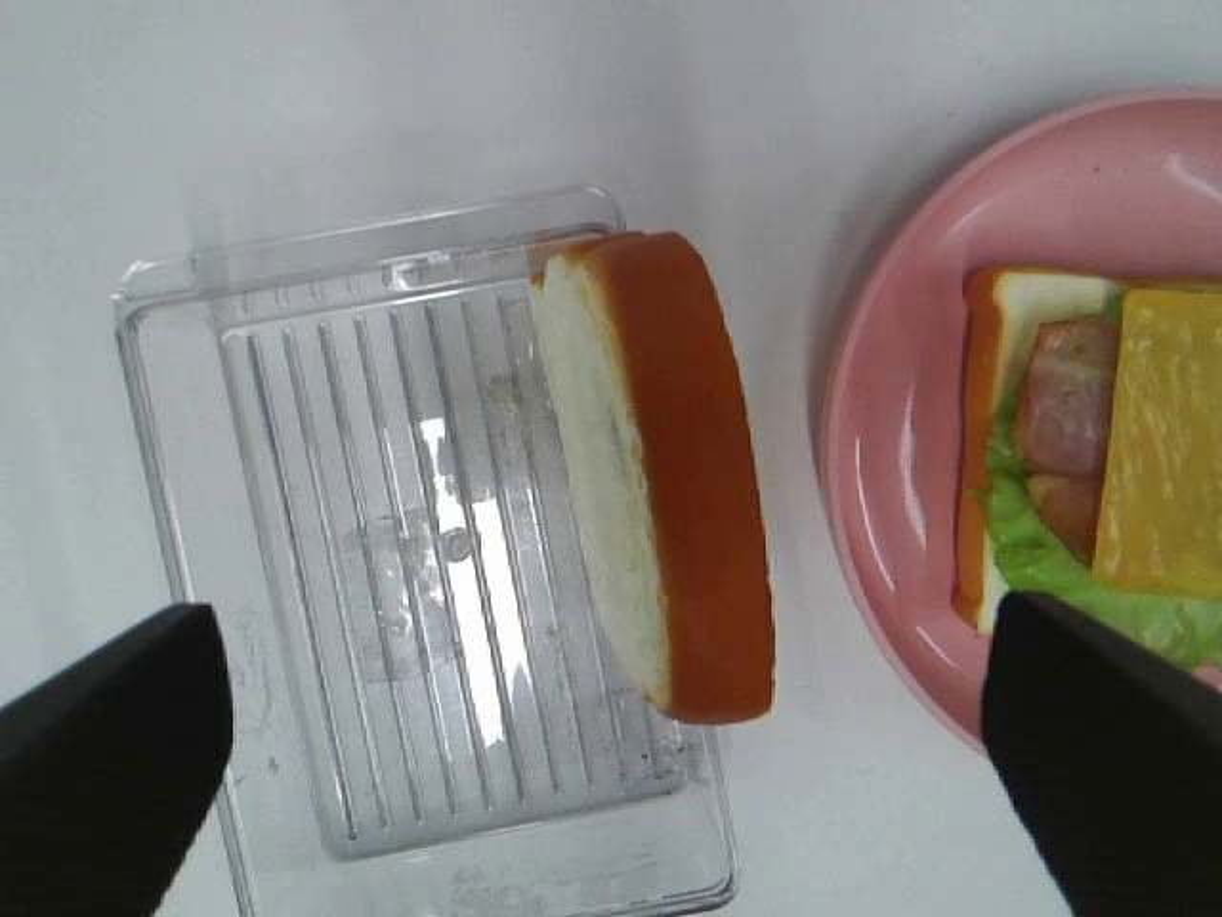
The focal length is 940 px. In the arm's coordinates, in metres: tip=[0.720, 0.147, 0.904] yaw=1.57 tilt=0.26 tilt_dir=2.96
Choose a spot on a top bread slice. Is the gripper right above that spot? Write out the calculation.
Top bread slice: at (650, 478)
Spot straight below the gripper: (572, 473)
Error right in the image ≈ 0.010 m
Error up in the image ≈ 0.017 m
Image right, in the arm's axes = (cos(yaw), sin(yaw)) = (cos(1.57), sin(1.57)) = (0.001, 1.000)
Image up, in the arm's axes = (-sin(yaw), cos(yaw)) = (-1.000, 0.001)
Move = error right · image right + error up · image up = 0.010 · (0.001, 1.000) + 0.017 · (-1.000, 0.001) = (-0.017, 0.010) m
Goal = tip + move = (0.720, 0.147) + (-0.017, 0.010) = (0.703, 0.157) m
Distance to move = √((-0.017)² + 0.010²) = 0.01972 m
Lined up (within 0.02 m)? 0.01972 < 0.02, so yes
